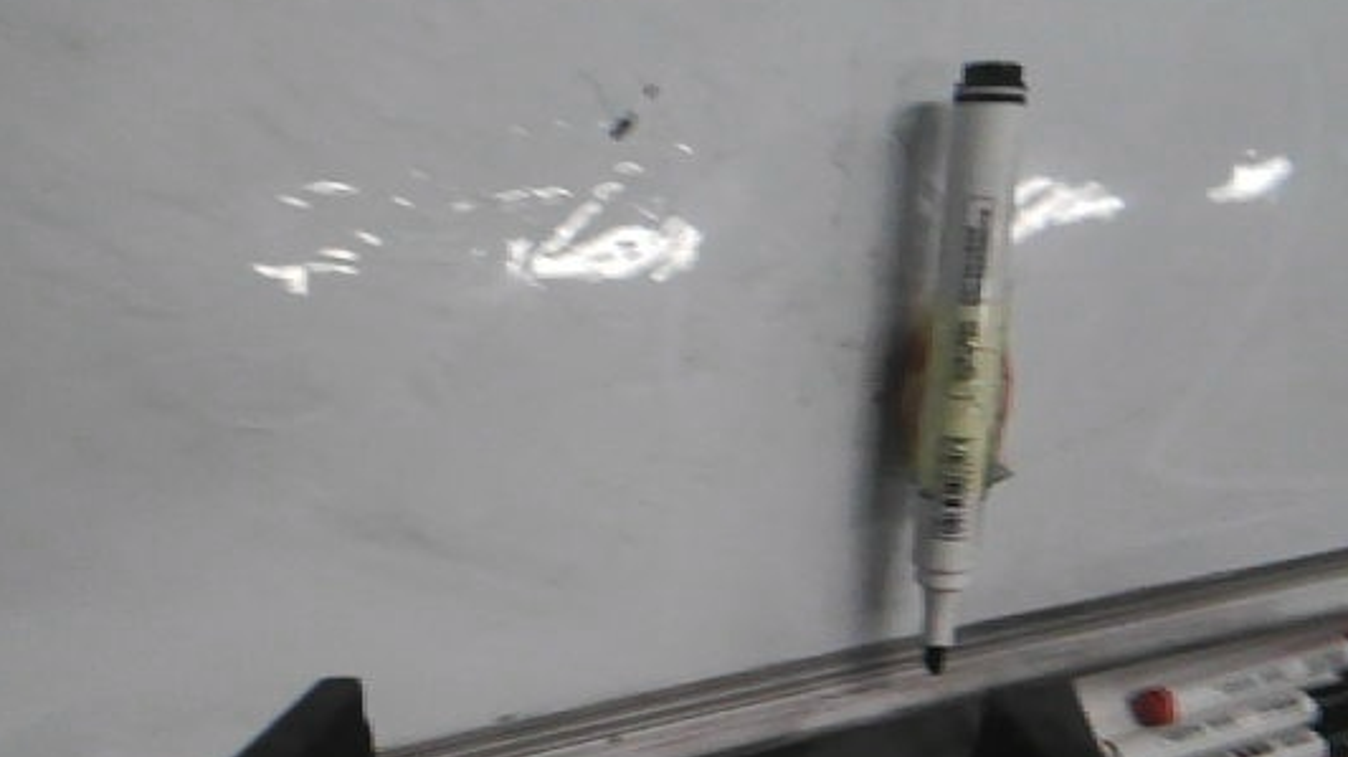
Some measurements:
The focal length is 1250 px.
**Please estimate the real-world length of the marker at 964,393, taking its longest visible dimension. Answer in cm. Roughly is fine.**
14 centimetres

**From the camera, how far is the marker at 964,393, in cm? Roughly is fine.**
27 centimetres

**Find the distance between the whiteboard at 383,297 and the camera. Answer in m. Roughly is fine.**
0.24 metres

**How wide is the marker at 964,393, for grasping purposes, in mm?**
16 millimetres

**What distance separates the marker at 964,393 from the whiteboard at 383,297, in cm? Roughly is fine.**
13 centimetres

